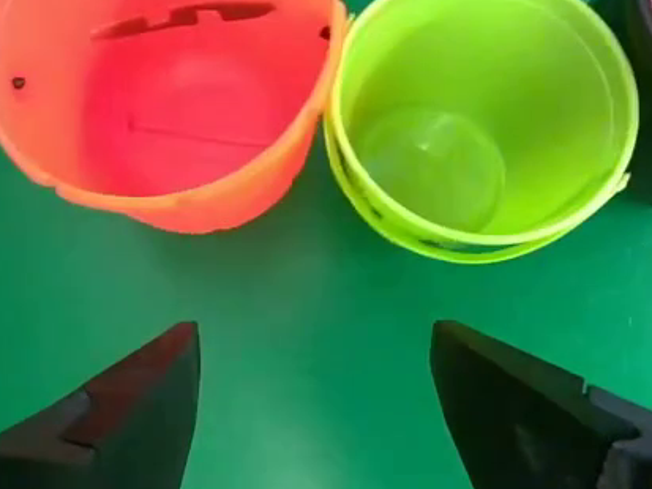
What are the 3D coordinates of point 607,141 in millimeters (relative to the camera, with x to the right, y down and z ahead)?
(139, -51, 271)

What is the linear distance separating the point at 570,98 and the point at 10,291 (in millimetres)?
376

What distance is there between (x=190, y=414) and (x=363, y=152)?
296 millimetres

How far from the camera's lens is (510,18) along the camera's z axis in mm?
294

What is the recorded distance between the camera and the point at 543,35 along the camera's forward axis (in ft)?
0.957

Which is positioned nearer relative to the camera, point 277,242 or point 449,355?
point 449,355

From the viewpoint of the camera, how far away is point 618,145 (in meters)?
0.261

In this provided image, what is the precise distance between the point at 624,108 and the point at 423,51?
4.53 inches

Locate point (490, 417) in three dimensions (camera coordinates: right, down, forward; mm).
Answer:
(26, 28, 86)

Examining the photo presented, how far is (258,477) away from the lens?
32.5 centimetres

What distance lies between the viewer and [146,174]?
0.353m

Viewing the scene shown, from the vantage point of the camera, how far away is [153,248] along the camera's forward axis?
0.352 meters

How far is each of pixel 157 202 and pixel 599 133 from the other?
22.4 cm

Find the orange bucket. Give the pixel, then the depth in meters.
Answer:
[158, 87], 0.362 meters

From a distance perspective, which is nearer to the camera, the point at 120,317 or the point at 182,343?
the point at 182,343

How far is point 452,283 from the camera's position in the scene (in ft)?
1.178

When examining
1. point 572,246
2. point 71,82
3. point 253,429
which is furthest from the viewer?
point 572,246

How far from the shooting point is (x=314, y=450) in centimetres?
33.1
